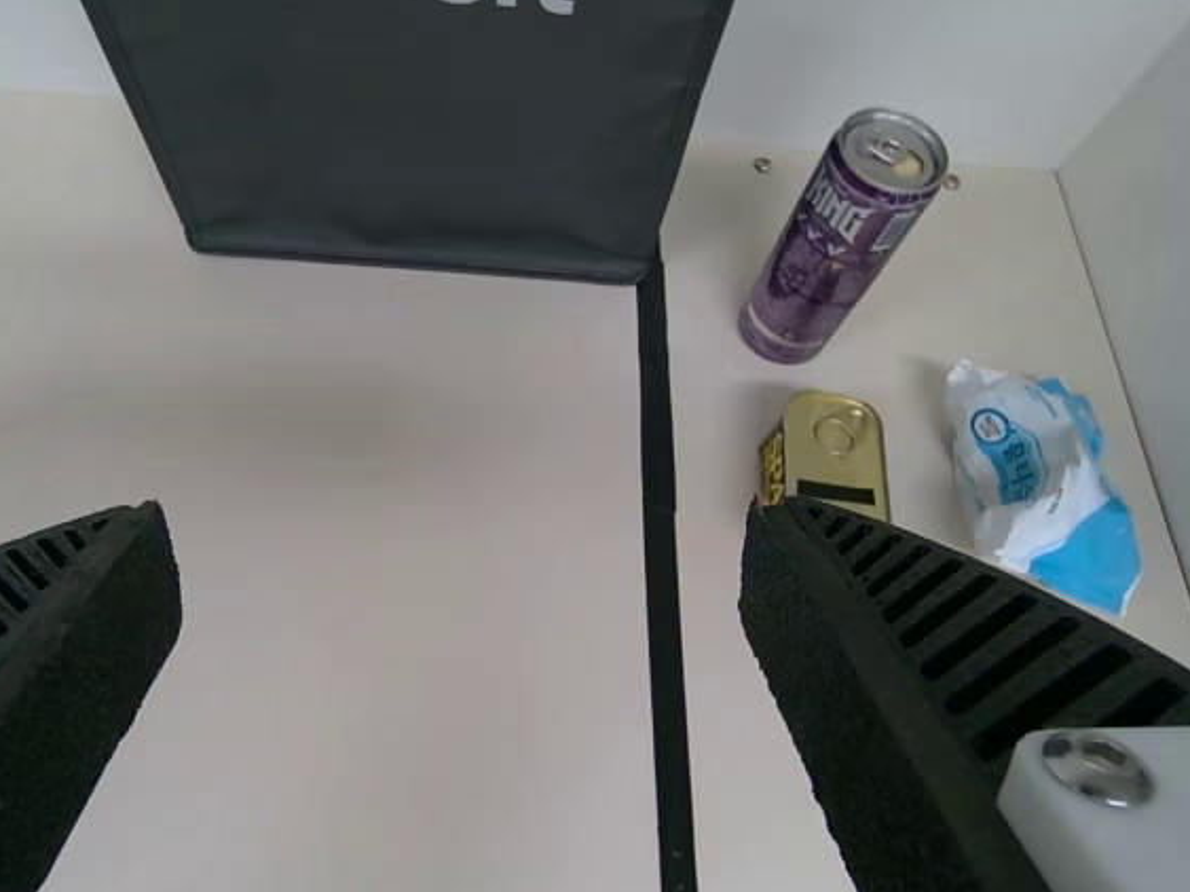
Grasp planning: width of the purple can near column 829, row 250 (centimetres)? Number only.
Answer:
5.6
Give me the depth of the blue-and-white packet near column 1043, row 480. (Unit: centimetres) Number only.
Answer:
43.6
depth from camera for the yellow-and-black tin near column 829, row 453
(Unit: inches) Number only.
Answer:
17.6
